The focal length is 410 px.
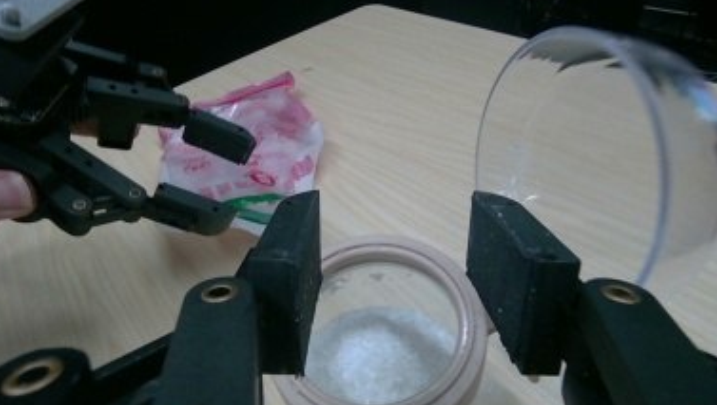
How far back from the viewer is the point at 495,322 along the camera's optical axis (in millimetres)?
87

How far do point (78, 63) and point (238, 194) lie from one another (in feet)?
0.401

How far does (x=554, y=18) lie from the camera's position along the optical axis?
1.727 meters

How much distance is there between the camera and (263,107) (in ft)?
1.227

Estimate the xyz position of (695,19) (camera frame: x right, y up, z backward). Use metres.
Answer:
(1.351, 0.733, -1.629)

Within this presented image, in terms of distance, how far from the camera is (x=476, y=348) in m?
0.136

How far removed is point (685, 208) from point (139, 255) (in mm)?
333

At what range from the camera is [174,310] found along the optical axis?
27.5 centimetres

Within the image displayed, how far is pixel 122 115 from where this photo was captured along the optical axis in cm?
22.4

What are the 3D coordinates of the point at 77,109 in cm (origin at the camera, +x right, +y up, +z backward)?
(-13.7, 4.5, -20.0)

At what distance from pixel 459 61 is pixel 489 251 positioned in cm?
44.2

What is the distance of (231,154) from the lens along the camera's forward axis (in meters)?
0.249

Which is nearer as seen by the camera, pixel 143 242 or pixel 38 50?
pixel 38 50

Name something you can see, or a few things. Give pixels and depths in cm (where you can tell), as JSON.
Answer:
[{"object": "jar", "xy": [387, 350], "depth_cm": 14.8}, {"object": "clear round lid", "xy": [607, 151]}]

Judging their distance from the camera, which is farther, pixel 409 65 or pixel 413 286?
pixel 409 65

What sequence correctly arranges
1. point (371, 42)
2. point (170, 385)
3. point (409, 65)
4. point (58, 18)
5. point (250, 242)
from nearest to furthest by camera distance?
point (170, 385) → point (58, 18) → point (250, 242) → point (409, 65) → point (371, 42)

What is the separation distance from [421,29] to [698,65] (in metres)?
1.531

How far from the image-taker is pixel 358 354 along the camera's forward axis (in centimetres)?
14.9
